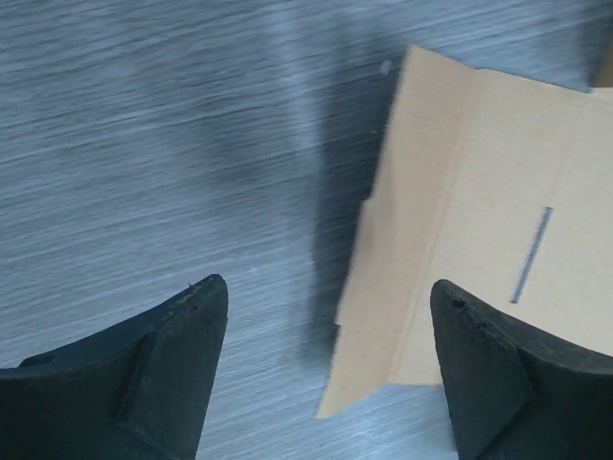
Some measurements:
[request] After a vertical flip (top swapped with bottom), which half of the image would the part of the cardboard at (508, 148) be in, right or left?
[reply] right
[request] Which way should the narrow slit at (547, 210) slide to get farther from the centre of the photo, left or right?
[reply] right
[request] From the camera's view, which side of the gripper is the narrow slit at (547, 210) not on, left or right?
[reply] left
